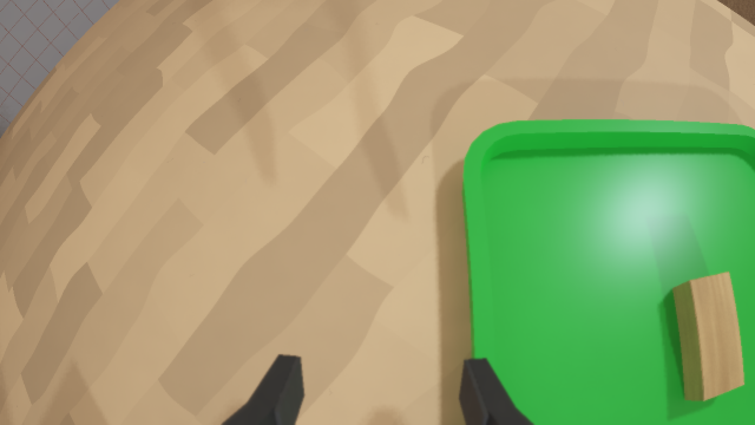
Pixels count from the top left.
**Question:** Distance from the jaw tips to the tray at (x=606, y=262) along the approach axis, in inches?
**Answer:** Approx. 1.8 inches.

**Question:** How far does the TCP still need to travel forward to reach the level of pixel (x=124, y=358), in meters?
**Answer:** Approx. 0.052 meters.

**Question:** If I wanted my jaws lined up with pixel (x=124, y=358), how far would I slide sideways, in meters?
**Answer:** Left: 0.153 meters.

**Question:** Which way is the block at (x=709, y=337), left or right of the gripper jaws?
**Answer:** Right.

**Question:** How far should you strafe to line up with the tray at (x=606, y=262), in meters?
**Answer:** Right: 0.103 meters.

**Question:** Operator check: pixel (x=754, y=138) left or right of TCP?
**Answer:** Right.

